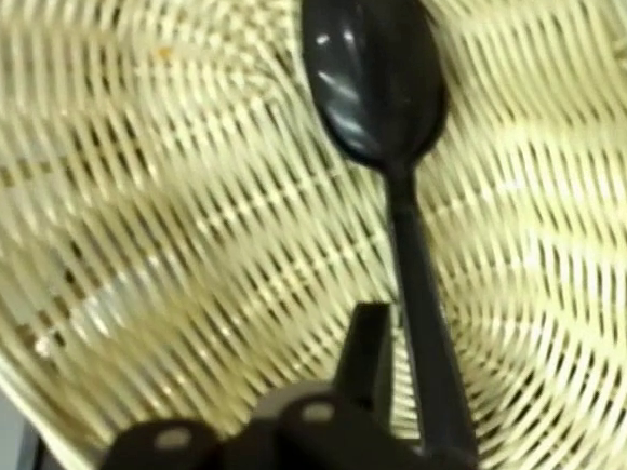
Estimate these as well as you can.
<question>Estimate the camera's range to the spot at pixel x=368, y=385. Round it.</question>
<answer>12 centimeters.</answer>
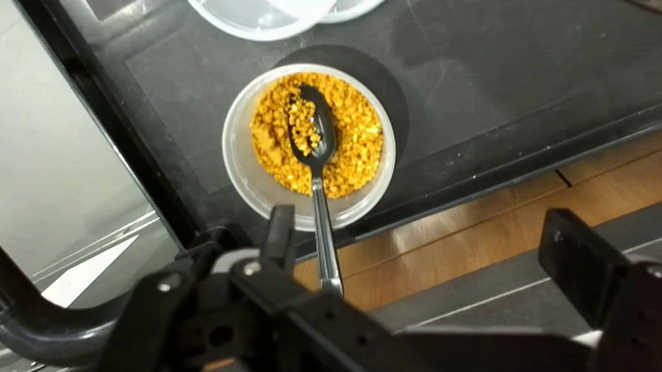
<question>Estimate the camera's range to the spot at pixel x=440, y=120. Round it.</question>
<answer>33 centimeters.</answer>
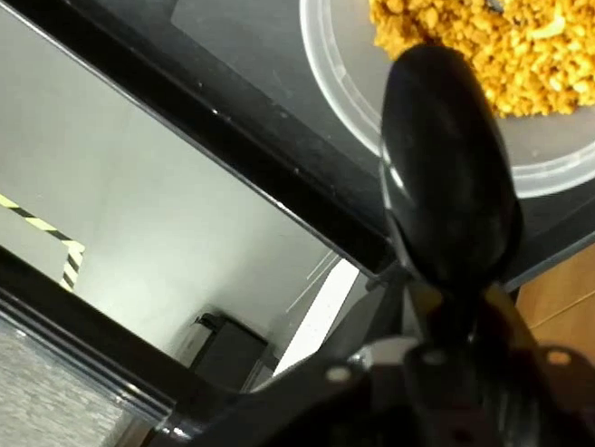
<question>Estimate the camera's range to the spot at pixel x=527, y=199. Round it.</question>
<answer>29 centimeters.</answer>
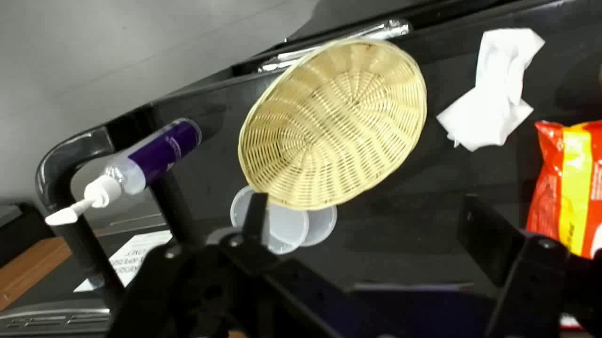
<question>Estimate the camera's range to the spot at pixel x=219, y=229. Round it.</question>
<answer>56 centimeters.</answer>
